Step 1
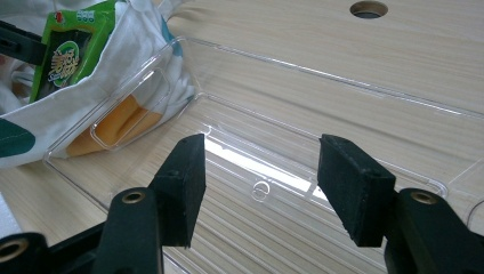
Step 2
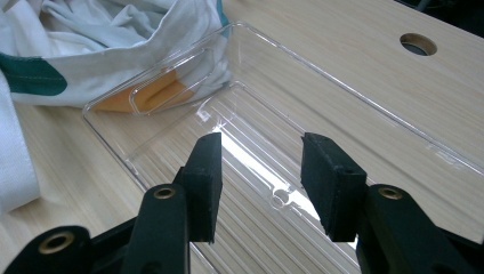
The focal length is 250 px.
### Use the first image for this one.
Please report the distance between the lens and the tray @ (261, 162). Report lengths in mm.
Approximately 232 mm.

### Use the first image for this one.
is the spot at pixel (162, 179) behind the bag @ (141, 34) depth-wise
no

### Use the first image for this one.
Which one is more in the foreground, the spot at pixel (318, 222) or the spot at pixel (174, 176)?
The closer one is the spot at pixel (174, 176).

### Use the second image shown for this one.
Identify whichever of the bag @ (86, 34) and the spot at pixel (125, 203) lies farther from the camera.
That's the bag @ (86, 34).

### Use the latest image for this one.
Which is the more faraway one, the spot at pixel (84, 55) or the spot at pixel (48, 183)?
The spot at pixel (48, 183) is farther.

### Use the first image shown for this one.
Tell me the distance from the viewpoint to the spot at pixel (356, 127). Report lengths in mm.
Looks like 239 mm.

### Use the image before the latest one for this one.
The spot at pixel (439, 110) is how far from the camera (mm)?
Depth: 236 mm.

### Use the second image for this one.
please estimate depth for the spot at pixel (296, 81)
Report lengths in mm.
Roughly 295 mm.

